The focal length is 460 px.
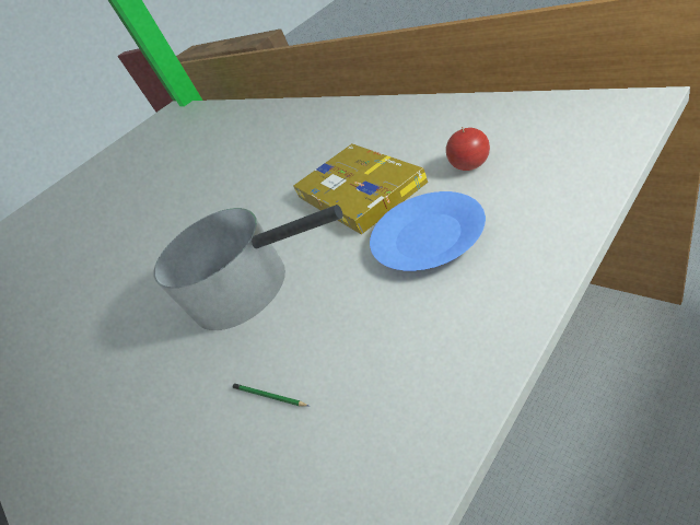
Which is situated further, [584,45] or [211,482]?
[584,45]

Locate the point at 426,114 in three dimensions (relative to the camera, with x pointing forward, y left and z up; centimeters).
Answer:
(109.2, -18.2, 35.4)

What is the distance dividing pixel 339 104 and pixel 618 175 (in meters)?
0.838

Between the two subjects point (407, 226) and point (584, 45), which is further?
point (584, 45)

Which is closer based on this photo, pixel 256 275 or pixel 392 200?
pixel 256 275

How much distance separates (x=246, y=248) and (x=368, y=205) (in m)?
0.240

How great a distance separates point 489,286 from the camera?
2.117 feet

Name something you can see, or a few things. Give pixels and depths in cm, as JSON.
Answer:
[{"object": "pencil", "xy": [269, 395], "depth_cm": 64.0}, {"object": "box", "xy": [361, 185], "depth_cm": 89.8}, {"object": "plate", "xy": [428, 231], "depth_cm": 77.3}, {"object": "pot", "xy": [241, 277], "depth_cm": 74.1}]

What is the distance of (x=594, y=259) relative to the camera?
61.4 centimetres

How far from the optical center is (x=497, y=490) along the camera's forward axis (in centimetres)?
114.5

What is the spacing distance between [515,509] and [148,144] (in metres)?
1.706

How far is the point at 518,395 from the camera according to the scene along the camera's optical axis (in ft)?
1.700

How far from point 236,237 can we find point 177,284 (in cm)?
14.3

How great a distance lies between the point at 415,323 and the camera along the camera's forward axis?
647 millimetres

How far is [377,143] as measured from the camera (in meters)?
1.074

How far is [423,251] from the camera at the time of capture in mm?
742

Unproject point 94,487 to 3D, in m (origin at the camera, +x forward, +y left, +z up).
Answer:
(0.647, 0.362, -0.319)

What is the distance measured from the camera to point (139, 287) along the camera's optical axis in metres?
1.003
